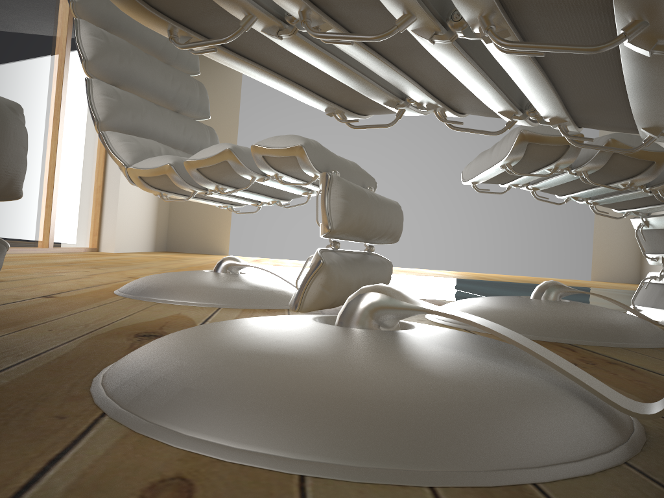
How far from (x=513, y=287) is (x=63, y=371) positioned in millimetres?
3211

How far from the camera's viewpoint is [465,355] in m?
0.52

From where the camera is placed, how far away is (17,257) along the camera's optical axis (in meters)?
2.91

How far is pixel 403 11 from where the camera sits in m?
0.43

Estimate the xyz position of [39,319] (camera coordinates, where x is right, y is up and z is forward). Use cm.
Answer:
(-47, -14, 92)

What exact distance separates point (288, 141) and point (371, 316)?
68 centimetres

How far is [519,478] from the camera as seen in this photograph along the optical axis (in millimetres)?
375

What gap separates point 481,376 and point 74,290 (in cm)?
123

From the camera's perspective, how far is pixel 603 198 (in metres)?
1.42

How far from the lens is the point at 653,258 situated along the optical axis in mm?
1514

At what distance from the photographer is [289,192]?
1.59m

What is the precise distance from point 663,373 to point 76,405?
0.78 metres

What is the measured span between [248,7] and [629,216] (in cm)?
787

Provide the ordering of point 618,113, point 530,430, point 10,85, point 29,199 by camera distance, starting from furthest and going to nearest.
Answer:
point 29,199 > point 10,85 > point 618,113 > point 530,430

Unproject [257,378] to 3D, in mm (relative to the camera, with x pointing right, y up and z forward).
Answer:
(-58, -114, 446)

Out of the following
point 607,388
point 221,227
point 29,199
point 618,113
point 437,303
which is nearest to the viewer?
point 607,388

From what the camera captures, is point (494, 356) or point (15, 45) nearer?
point (494, 356)

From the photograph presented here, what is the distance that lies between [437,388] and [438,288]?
2.32 metres

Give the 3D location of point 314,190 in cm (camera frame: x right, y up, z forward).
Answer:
(-5, 11, 157)

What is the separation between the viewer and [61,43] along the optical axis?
3750mm

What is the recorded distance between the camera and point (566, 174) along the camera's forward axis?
1.25 m

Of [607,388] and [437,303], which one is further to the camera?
[437,303]
